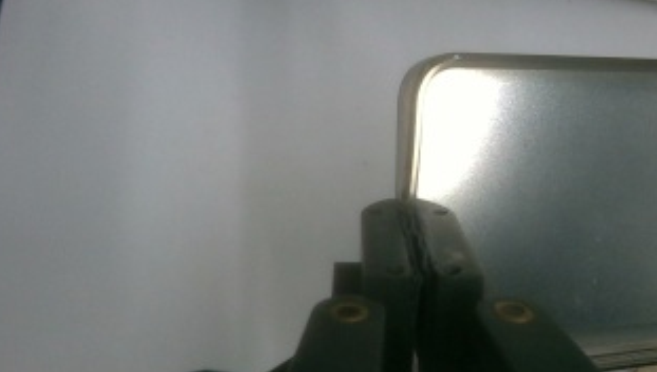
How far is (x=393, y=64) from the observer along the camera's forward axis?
0.22 m

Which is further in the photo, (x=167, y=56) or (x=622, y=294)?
(x=167, y=56)

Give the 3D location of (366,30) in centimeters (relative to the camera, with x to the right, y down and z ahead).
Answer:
(1.9, -7.4, 22.1)

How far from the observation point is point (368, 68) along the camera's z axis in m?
0.21

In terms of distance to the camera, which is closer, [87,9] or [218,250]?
[218,250]

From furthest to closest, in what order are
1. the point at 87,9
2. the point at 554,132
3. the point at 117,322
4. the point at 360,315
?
the point at 87,9, the point at 117,322, the point at 554,132, the point at 360,315

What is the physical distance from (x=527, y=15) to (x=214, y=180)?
18.7 cm

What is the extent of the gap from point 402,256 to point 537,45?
207mm

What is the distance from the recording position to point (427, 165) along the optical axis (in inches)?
3.54

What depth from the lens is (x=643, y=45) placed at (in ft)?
0.84

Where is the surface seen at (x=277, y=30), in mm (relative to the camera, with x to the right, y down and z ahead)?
(-22, -70, 211)

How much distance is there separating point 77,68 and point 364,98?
0.12 metres

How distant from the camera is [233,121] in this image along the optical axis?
19.3cm

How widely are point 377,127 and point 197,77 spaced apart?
0.08 metres

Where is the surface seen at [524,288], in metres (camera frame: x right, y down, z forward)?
(0.044, 0.023, 0.098)

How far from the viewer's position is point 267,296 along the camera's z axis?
173 mm

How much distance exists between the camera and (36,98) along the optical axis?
0.593ft

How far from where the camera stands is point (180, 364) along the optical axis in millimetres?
160

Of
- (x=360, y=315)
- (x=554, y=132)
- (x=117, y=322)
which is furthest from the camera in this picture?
(x=117, y=322)

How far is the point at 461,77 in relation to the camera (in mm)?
86

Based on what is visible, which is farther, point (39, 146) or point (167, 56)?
point (167, 56)

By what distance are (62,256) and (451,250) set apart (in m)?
0.14

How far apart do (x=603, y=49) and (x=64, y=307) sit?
283 millimetres
